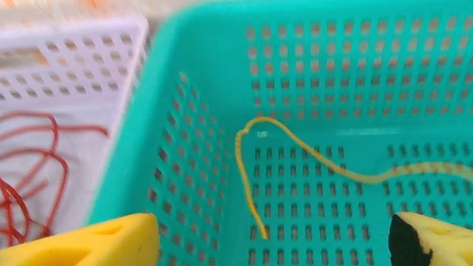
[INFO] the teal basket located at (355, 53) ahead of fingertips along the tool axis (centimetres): 15.1
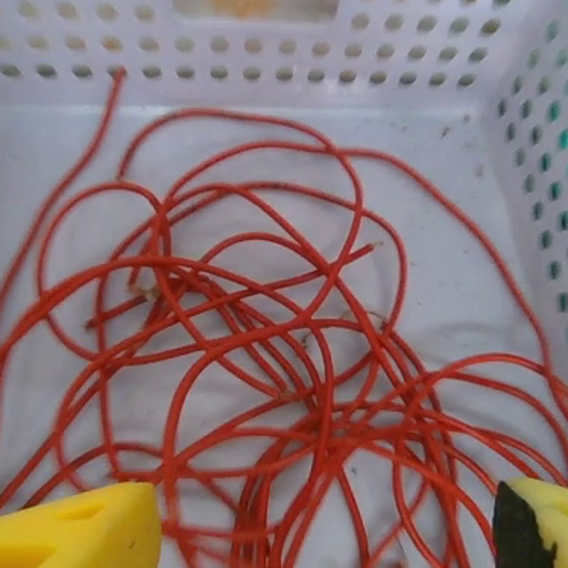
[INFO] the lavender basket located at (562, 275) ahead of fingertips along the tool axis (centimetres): 15.5
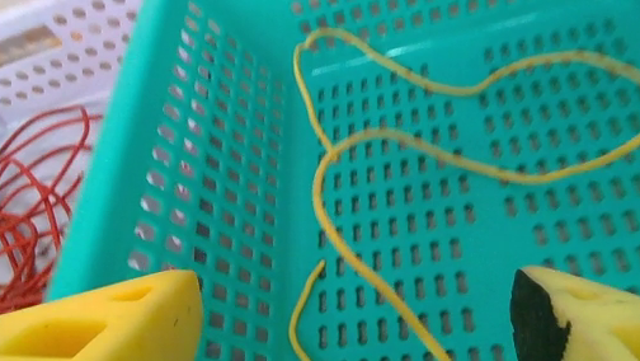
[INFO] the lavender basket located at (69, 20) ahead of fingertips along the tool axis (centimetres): 24.6
